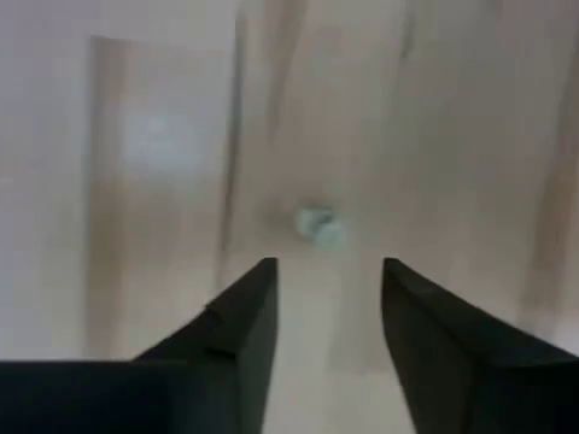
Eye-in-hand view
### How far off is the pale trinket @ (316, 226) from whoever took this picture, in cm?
13.9 cm

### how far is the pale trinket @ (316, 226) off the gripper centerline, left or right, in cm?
0.5 cm to the left

